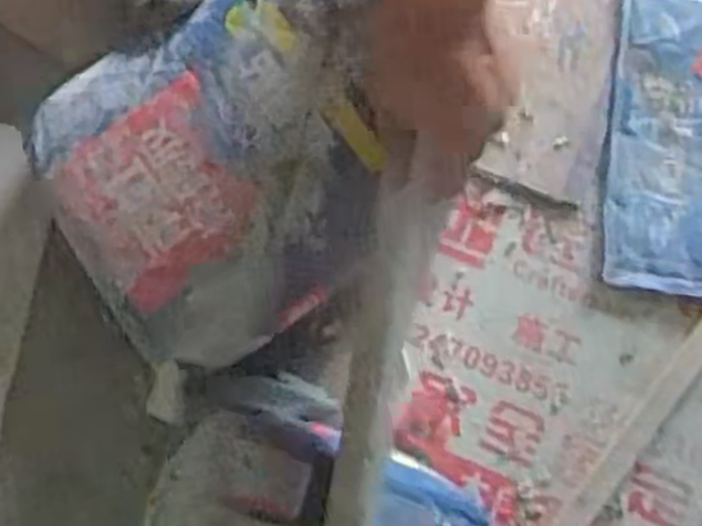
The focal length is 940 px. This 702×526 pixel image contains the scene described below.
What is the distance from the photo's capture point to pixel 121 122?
0.886m

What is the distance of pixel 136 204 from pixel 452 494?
38.5 centimetres

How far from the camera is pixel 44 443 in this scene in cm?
91.0

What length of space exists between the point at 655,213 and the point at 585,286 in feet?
0.340

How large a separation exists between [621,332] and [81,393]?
0.528 m

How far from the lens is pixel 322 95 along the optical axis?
34.96 inches

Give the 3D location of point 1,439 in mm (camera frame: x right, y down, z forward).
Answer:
(-335, 166, 921)

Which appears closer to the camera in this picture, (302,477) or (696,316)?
(302,477)

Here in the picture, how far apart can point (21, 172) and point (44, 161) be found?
0.245ft

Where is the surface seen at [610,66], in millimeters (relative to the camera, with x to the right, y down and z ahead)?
(276, -210, 990)

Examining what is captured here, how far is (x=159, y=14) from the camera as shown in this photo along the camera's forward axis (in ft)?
2.990

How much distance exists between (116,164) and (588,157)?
1.579ft

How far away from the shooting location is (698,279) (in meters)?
0.954

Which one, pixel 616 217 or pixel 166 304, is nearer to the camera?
pixel 166 304

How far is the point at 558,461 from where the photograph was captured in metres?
0.936

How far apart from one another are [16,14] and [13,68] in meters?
0.061

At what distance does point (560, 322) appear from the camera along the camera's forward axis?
37.74 inches

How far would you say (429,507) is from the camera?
843 millimetres

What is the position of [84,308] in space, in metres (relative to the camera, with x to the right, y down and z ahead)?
(-0.258, 0.042, 0.914)

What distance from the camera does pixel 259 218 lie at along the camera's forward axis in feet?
2.889
